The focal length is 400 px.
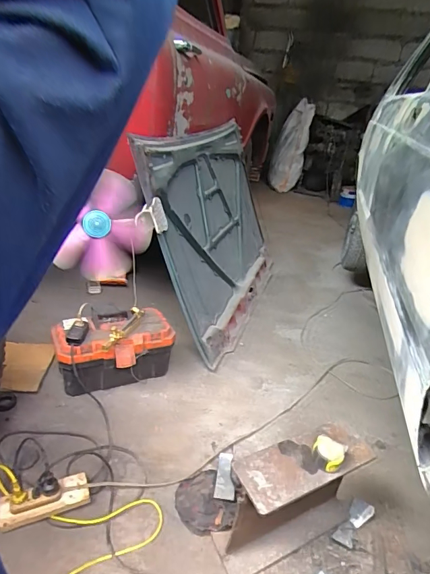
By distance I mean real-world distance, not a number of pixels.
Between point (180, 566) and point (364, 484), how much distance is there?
0.576 meters

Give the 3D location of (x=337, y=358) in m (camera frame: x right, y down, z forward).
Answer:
(0.530, 0.310, 1.742)

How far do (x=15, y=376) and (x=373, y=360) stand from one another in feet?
4.639

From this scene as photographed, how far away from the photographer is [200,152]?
1.738 meters

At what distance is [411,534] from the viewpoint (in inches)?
40.81

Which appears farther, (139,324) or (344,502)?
(139,324)

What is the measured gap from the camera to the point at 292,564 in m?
0.932

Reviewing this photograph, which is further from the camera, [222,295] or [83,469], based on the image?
[222,295]

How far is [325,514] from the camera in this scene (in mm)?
1042

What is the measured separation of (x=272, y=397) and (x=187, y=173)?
0.919m

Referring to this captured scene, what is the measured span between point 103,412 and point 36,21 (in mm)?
1261

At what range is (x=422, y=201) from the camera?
2.490 feet

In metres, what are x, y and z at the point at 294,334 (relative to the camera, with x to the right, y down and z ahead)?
(0.366, 0.218, 1.858)

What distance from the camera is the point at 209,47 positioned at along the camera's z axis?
1.695m

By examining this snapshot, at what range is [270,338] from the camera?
1805mm

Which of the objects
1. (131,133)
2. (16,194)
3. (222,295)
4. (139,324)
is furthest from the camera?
(222,295)

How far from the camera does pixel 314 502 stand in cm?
102.9

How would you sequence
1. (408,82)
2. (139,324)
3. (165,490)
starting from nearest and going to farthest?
(165,490)
(139,324)
(408,82)

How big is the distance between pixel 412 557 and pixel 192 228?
1.221 m

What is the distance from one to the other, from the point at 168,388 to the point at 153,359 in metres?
0.125

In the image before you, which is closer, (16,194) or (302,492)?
(16,194)

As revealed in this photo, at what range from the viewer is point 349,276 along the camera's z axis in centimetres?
249.0

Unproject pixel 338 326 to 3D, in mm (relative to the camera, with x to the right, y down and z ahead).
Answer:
(630, 199, 2048)
